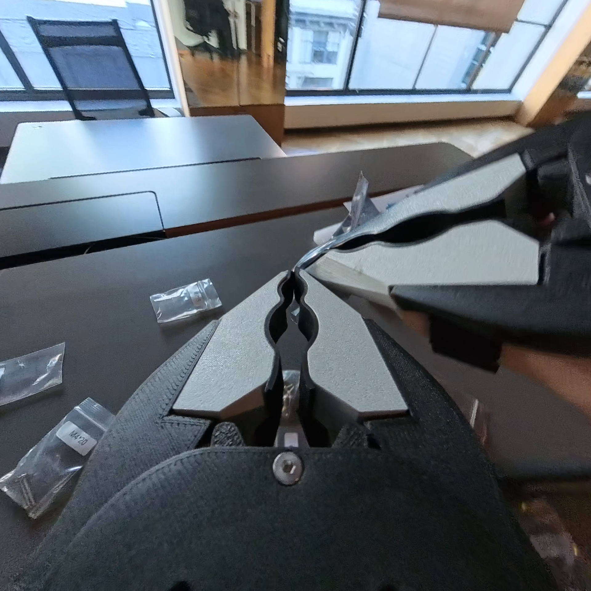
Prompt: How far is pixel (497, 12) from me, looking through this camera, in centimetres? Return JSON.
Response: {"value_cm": 318.3}

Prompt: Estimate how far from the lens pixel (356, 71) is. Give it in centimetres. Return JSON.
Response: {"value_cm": 320.9}

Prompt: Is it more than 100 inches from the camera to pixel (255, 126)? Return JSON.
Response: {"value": false}

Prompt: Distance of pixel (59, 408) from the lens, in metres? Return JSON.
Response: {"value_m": 0.190}

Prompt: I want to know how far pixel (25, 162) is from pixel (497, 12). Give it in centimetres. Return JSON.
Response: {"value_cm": 528.3}

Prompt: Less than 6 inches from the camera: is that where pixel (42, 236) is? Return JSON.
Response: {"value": false}

